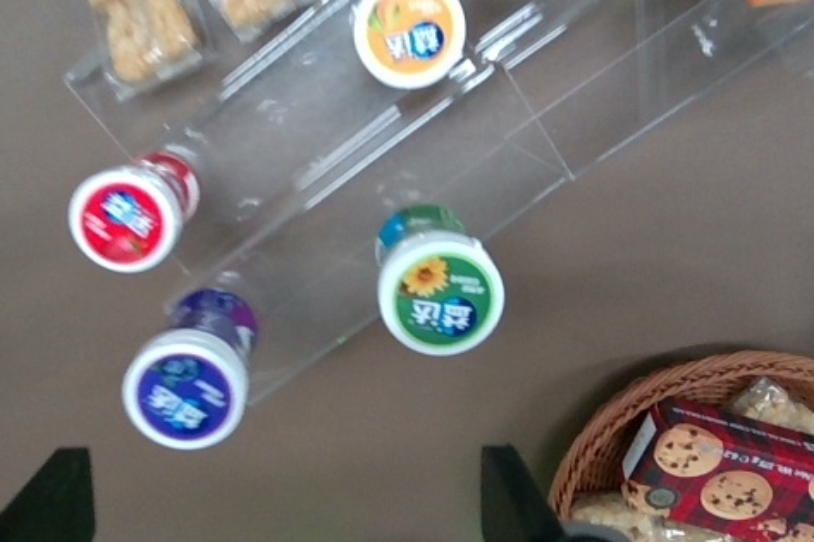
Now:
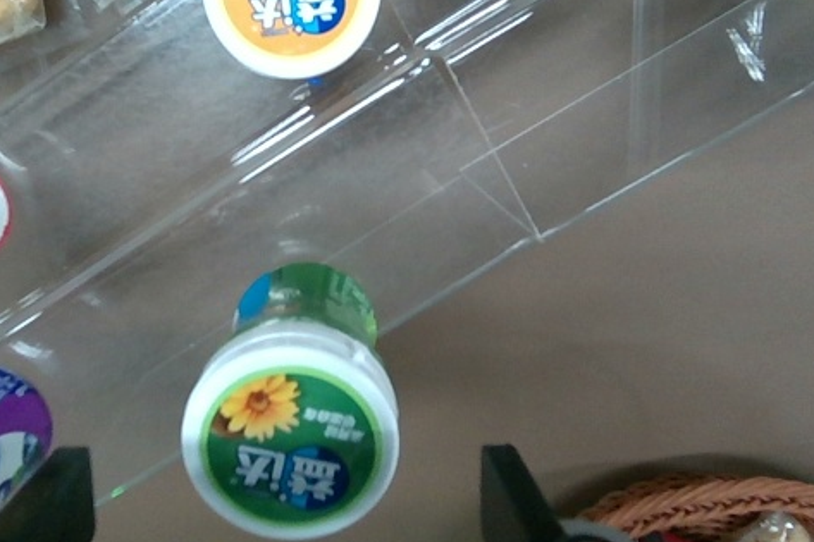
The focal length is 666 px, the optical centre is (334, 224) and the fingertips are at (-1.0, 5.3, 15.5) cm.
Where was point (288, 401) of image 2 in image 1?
[441, 273]
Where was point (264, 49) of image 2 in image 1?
[395, 71]
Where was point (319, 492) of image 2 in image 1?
[460, 325]
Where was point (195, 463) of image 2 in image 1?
[389, 313]
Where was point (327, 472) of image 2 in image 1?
[464, 312]
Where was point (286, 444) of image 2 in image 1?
[441, 298]
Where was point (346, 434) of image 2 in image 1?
[474, 289]
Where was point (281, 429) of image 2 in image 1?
[438, 289]
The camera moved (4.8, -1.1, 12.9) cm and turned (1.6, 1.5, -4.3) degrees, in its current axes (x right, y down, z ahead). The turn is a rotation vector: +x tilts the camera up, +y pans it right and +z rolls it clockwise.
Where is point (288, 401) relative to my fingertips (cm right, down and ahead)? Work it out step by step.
Match in image 1: (441, 273)
Lens distortion: small
With the camera's turn undone = (441, 273) rotated by (-1.6, -1.5, 4.3) degrees = (419, 299)
Parallax in x = 419 − 288 = 131 px
Pixels from centre = 419 − 334 = 85 px
Depth = (focal length × move right − pixels from centre × move ahead) / parallax = (666 × 4.8 − 85 × 12.9) / 131 = (3196.8 − 1096.5) / 131 = 2100.3 / 131 = 16.0 cm
Right of the camera = (x − centre x) × depth / focal length = (288 − 334) × 16.0 / 666 = -1.1 cm
Down from the camera = (y − centre y) × depth / focal length = (401 − 224) × 16.0 / 666 = 4.3 cm
Offset = (right, down, depth) − fingertips = (-1.1, 4.3, 16.0) − (-1.0, 5.3, 15.5) = (-0.1, -1.0, 0.5) cm
Between the fingers? maybe
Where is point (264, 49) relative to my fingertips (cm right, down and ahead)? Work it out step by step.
Match in image 1: (395, 71)
Lens distortion: small
With the camera's turn undone = (395, 71) rotated by (-1.6, -1.5, 4.3) degrees = (388, 95)
Parallax in x = 388 − 264 = 124 px
Pixels from centre = 388 − 334 = 54 px
Depth = (focal length × move right − pixels from centre × move ahead) / parallax = (666 × 4.8 − 54 × 12.9) / 124 = (3196.8 − 696.6) / 124 = 2500.2 / 124 = 20.2 cm
Right of the camera = (x − centre x) × depth / focal length = (264 − 334) × 20.2 / 666 = -2.1 cm
Down from the camera = (y − centre y) × depth / focal length = (49 − 224) × 20.2 / 666 = -5.3 cm
Offset = (right, down, depth) − fingertips = (-2.1, -5.3, 20.2) − (-1.0, 5.3, 15.5) = (-1.1, -10.6, 4.7) cm
Between the fingers? no
